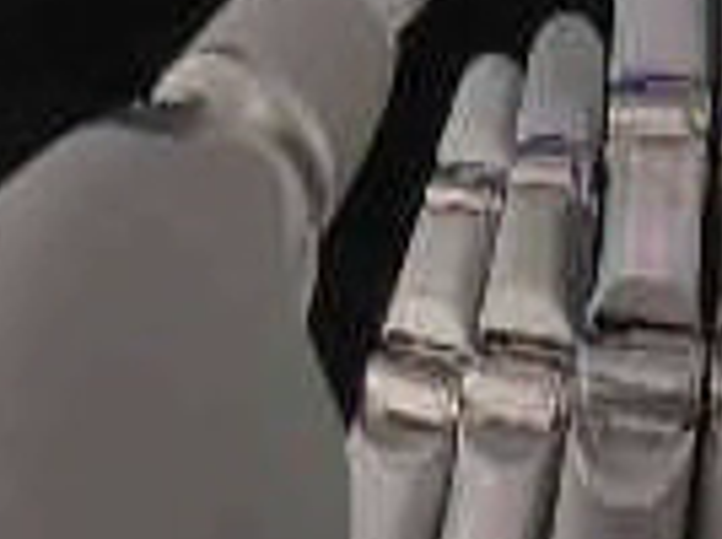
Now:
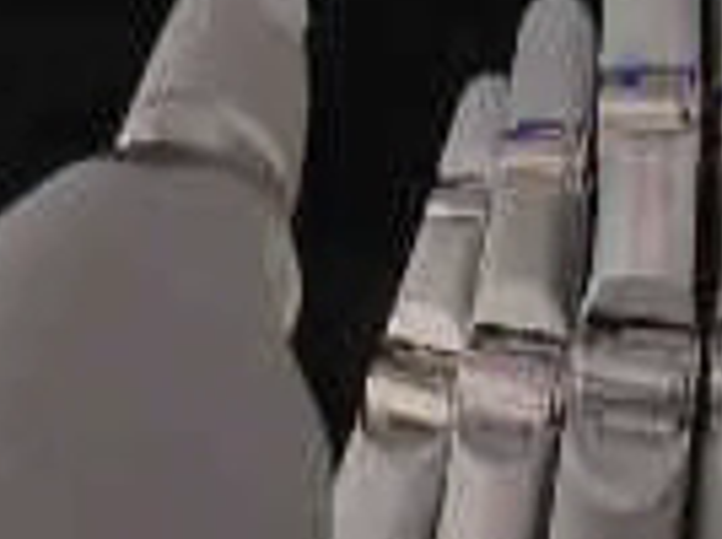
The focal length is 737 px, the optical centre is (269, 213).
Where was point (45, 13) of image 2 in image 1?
out of view
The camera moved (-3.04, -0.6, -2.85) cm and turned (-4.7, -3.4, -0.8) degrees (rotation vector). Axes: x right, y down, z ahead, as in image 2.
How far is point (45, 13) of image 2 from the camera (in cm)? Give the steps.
Match in image 1: out of view, so can't triangulate
Estimated depth ≈ 75.8 cm
